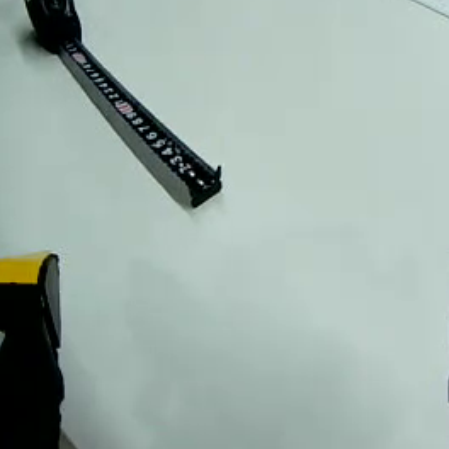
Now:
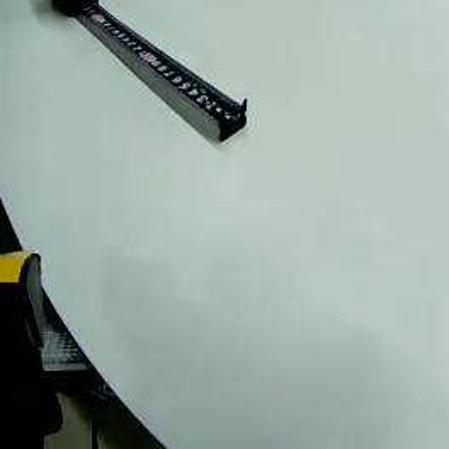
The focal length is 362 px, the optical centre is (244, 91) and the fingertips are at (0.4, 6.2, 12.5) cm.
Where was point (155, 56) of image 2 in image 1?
[131, 107]
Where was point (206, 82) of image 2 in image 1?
[181, 141]
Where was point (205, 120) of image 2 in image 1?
[178, 185]
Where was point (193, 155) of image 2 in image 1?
[164, 222]
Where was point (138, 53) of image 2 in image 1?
[114, 102]
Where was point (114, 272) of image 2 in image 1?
[91, 325]
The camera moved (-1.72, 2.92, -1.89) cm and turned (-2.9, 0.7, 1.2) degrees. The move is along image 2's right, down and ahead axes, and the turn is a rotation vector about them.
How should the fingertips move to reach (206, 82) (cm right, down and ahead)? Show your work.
In image 1: (181, 141)
Lens distortion: small
Corrected for the turn = (181, 141) rotated by (2.9, -0.7, -1.2) degrees = (178, 124)
Disparity in y = 124 - 82 = 42 px
Pixels from centre = 124 - 91 = 33 px
Depth = (focal length * move down - pixels from centre * move ahead) / disparity = (362 * 2.92 - 33 * (-1.89)) / 42 = (1057.04 - (-62.37)) / 42 = 1119.41 / 42 = 26.7 cm
Right of the camera = (x - centre x) * depth / focal length = (206 - 244) * 26.7 / 362 = -2.8 cm
Down from the camera = (y - centre y) * depth / focal length = (82 - 91) * 26.7 / 362 = -0.7 cm
From the fingertips = (right, down, depth) - fingertips = (-2.8, -0.7, 26.7) - (0.4, 6.2, 12.5) = (-3.2, -6.9, 14.2) cm
Between the fingers? no
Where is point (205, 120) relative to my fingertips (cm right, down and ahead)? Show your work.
In image 1: (178, 185)
Lens distortion: small
Corrected for the turn = (178, 185) rotated by (2.9, -0.7, -1.2) degrees = (176, 167)
Disparity in y = 167 - 120 = 47 px
Pixels from centre = 167 - 91 = 76 px
Depth = (focal length * move down - pixels from centre * move ahead) / disparity = (362 * 2.92 - 76 * (-1.89)) / 47 = (1057.04 - (-143.64)) / 47 = 1200.68 / 47 = 25.5 cm
Right of the camera = (x - centre x) * depth / focal length = (205 - 244) * 25.5 / 362 = -2.7 cm
Down from the camera = (y - centre y) * depth / focal length = (120 - 91) * 25.5 / 362 = 2.0 cm
From the fingertips = (right, down, depth) - fingertips = (-2.7, 2.0, 25.5) - (0.4, 6.2, 12.5) = (-3.1, -4.2, 13.0) cm
Between the fingers? no
